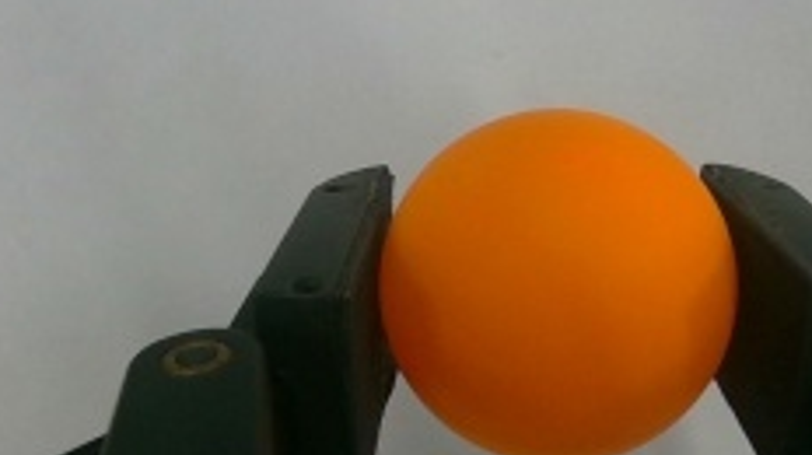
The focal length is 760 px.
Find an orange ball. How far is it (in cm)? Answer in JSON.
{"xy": [558, 264], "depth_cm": 8.3}
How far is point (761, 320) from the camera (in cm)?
8.7
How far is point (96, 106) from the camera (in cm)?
16.2
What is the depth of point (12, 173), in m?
0.16
